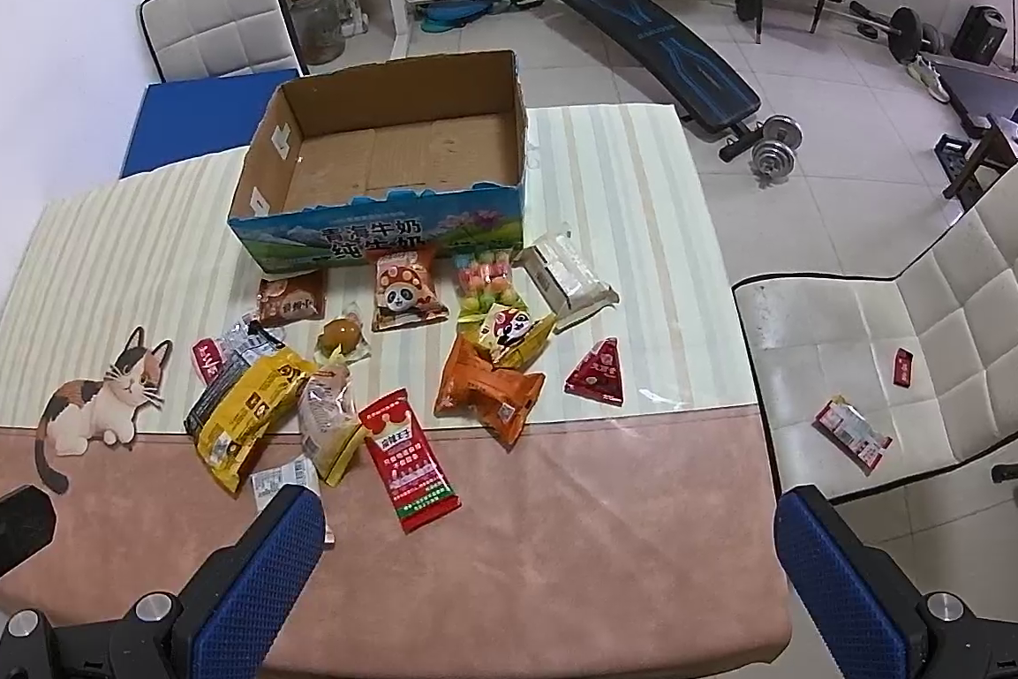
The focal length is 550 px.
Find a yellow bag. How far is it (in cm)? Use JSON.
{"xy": [249, 410], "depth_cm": 50.1}
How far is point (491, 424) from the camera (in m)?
0.52
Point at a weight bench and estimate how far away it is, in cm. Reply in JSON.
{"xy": [659, 43], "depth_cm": 169.4}
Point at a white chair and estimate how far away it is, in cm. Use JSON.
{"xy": [968, 335], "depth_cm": 75.5}
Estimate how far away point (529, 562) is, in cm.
47.4
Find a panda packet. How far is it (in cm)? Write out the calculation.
Location: (405, 290)
Edges: (402, 253), (412, 326)
Size in the image = √((412 − 402)² + (326 − 253)²) = 74 px
True size ≈ 8.1 cm
Depth = focal length × true size / size in the image = 550 × 8.1 / 74 = 60.2 cm
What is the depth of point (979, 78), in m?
1.93
